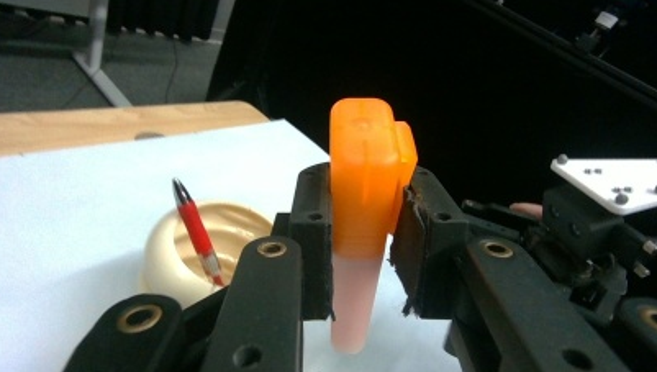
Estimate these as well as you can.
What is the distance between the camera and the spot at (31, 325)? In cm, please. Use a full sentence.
From the lens, the spot at (31, 325) is about 23.7 cm away.
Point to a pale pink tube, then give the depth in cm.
(357, 300), 12.6 cm
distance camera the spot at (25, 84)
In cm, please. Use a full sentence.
The spot at (25, 84) has a depth from the camera of 137.1 cm.
